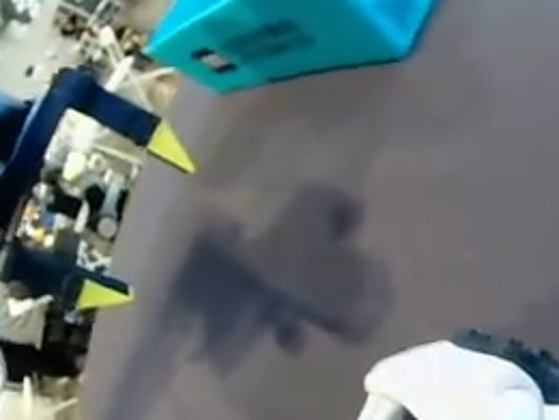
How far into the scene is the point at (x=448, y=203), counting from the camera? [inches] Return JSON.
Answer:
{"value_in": 11.9}
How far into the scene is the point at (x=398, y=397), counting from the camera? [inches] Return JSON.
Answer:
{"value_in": 5.8}
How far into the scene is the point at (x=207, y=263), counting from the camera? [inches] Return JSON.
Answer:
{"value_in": 20.8}
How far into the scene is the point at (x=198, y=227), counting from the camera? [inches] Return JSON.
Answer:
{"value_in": 22.7}
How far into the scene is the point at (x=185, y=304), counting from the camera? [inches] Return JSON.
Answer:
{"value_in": 21.3}
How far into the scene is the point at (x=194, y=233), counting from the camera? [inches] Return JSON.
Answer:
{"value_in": 22.9}
